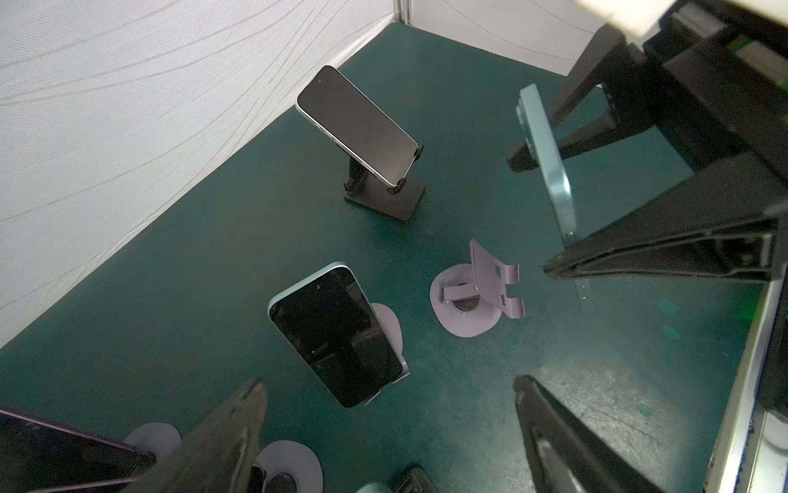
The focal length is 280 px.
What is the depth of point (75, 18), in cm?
30.5
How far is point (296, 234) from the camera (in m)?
0.418
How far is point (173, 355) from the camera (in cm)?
35.7
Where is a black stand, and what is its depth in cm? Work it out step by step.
Pixel: (381, 202)
Edge pixels: (349, 178), (417, 203)
Size in the image = √((417 - 349)² + (203 - 178)²) = 72 px
Real size ≈ 10.8 cm
Depth = focal length × real size / size in the image = 280 × 10.8 / 72 = 42.0 cm
